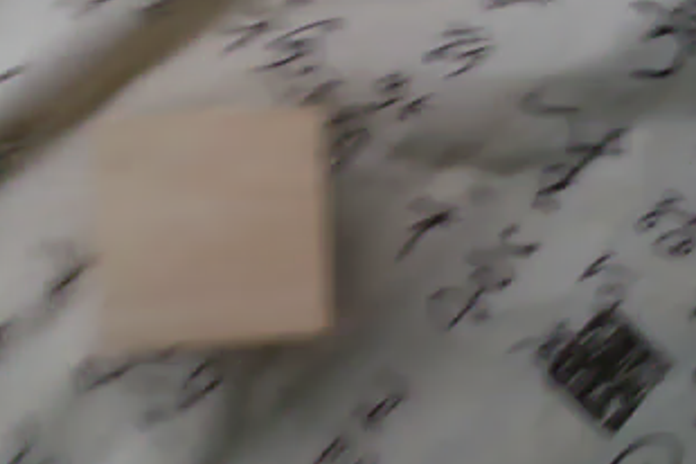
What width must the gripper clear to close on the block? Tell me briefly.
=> About 5.8 centimetres, judging by the image.
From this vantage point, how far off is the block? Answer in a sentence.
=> I'd say 25.7 centimetres.
